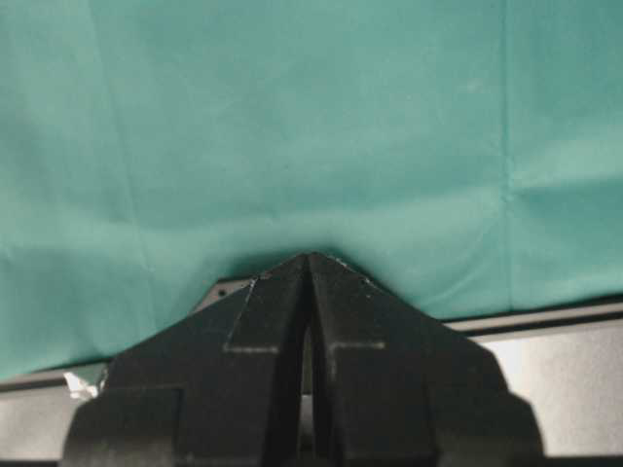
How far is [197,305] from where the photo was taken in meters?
0.423

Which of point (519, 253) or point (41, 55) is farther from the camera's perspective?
point (519, 253)

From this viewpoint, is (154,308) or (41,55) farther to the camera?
(154,308)

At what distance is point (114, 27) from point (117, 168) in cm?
8.5

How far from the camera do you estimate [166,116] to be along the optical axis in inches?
15.31

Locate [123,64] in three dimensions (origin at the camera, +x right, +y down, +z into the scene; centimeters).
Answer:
(-11.0, -10.6, 37.7)

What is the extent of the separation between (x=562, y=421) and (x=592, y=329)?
82mm

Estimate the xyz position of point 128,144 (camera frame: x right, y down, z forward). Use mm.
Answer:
(-111, -61, 393)

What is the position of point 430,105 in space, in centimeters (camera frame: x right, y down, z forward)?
(7.7, -8.6, 39.4)

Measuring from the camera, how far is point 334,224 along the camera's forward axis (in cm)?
41.7

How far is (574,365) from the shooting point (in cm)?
46.4

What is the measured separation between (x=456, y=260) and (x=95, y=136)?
247 millimetres

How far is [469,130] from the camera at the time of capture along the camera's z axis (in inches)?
15.77

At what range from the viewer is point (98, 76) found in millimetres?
379

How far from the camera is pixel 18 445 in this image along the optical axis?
46.2cm

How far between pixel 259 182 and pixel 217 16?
10.3cm

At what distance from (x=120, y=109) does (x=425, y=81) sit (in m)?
0.188

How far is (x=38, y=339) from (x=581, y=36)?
1.319 feet

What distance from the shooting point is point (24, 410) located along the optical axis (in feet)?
1.484

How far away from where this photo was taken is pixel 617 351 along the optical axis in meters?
0.463
